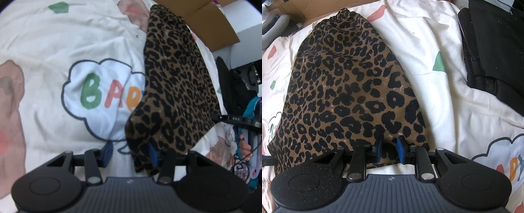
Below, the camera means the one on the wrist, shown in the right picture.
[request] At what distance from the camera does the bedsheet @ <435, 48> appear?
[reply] 0.166 m.
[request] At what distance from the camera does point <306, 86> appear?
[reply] 0.185 m.
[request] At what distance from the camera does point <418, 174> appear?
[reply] 0.059 m.
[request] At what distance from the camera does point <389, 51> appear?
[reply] 0.169 m.
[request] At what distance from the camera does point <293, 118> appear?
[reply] 0.173 m.
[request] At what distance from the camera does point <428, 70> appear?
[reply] 0.166 m.
